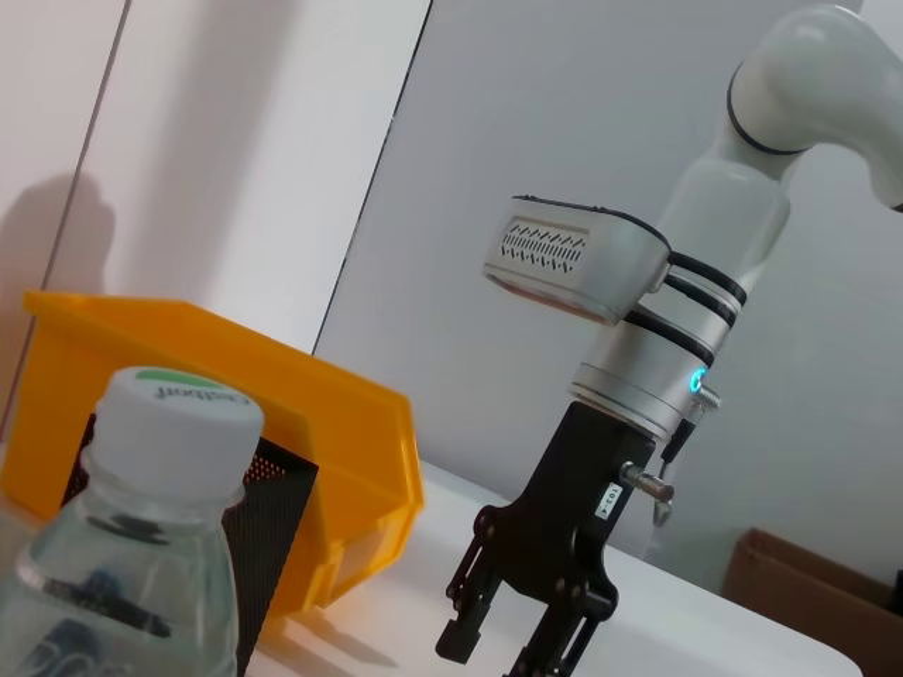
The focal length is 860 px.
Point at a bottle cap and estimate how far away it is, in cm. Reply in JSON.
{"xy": [177, 433], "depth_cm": 16.4}
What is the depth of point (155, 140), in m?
0.59
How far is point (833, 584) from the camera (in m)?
2.60
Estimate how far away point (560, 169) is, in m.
0.87
